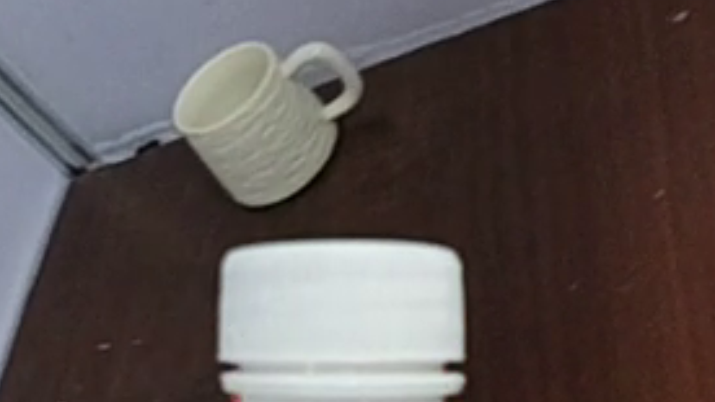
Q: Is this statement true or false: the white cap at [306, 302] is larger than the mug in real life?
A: False
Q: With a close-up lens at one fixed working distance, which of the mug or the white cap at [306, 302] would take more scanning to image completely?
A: The mug
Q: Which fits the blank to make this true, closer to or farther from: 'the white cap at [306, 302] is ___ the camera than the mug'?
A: Closer to
